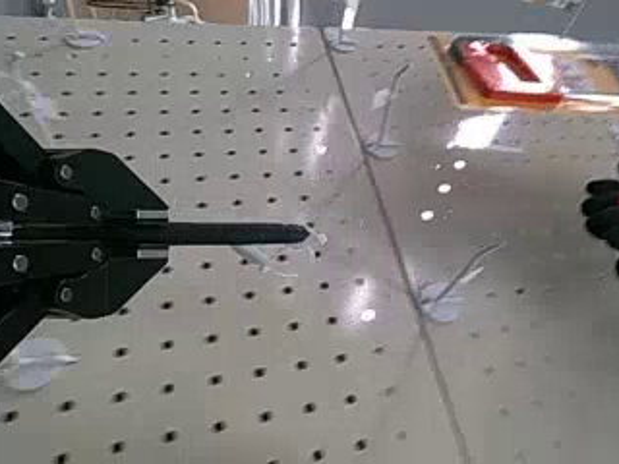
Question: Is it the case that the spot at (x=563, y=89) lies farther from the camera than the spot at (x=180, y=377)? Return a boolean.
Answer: true

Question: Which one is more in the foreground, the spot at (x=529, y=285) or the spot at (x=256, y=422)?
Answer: the spot at (x=256, y=422)

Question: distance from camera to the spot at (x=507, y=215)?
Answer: 39.4 centimeters

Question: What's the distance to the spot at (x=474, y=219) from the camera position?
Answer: 38.5 centimeters

